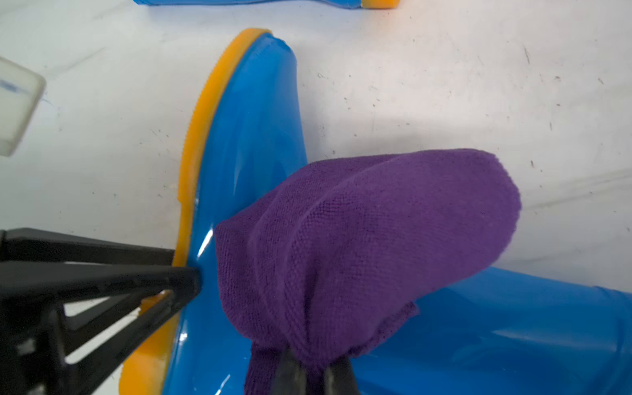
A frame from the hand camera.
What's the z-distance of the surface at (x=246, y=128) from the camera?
approx. 15.7cm
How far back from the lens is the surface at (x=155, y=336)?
approx. 16.0cm
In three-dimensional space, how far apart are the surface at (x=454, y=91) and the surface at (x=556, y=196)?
approx. 9.9cm
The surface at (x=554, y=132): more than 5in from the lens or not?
yes
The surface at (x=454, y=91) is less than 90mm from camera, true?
no
